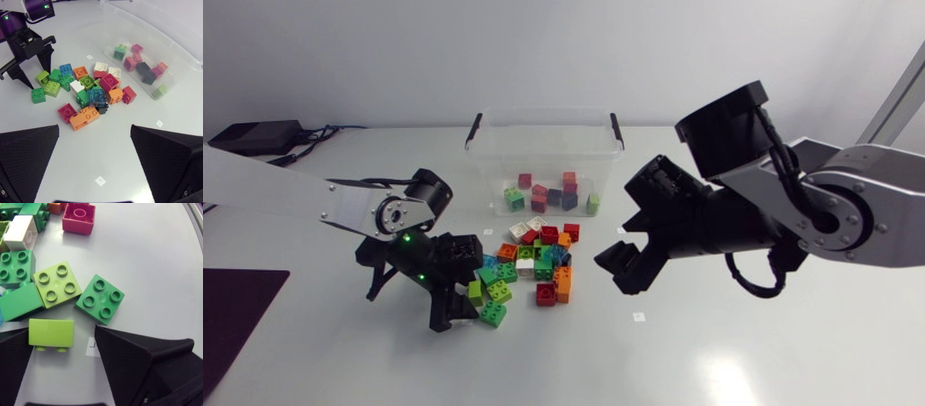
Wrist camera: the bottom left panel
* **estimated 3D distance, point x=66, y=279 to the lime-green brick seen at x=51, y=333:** 4.6cm
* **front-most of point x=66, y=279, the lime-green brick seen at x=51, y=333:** the lime-green brick seen at x=51, y=333
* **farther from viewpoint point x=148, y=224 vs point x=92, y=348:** point x=148, y=224
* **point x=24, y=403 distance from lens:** 9.3cm
